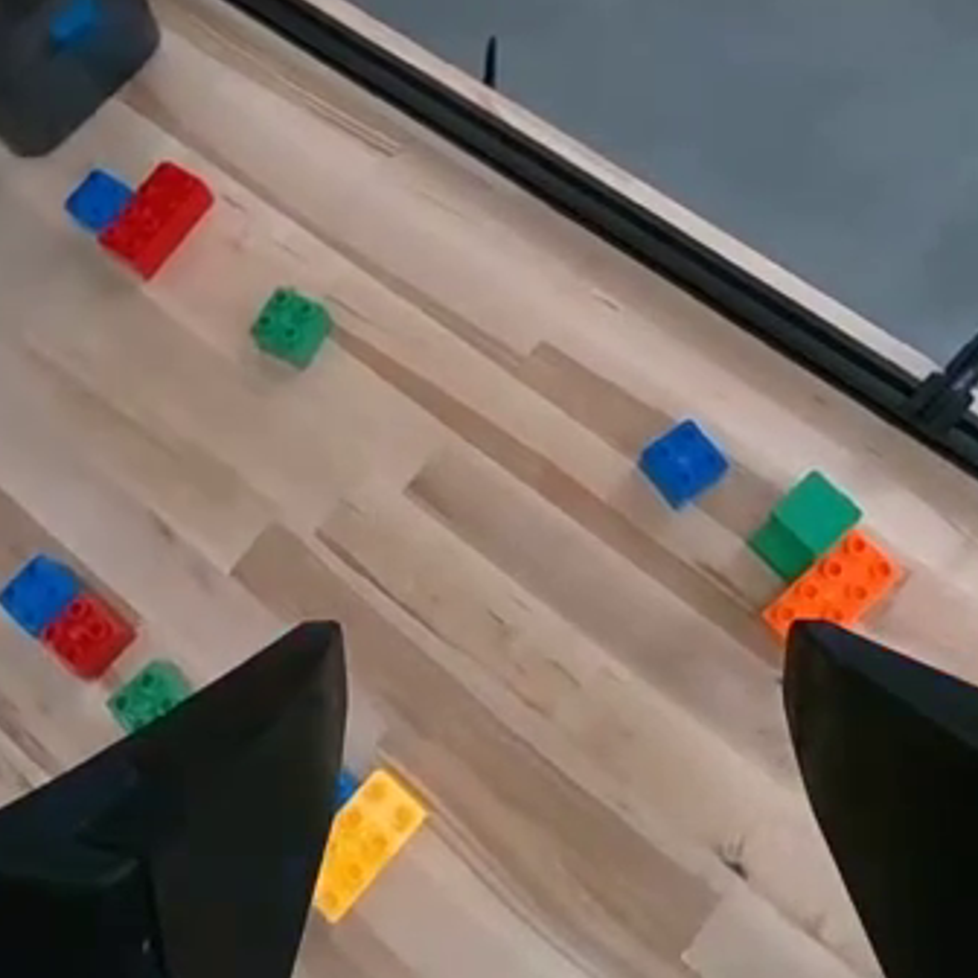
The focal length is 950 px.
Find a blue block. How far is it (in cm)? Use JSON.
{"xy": [685, 464], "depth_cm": 47.2}
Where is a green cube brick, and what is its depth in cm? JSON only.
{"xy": [289, 330], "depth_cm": 51.2}
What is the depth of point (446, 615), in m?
0.481
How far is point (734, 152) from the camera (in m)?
1.546
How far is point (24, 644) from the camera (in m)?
0.492
